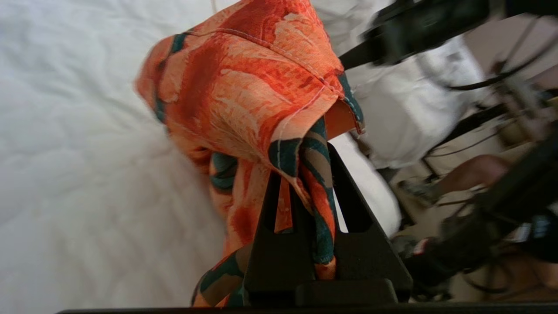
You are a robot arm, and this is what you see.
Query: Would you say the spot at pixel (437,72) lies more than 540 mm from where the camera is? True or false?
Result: true
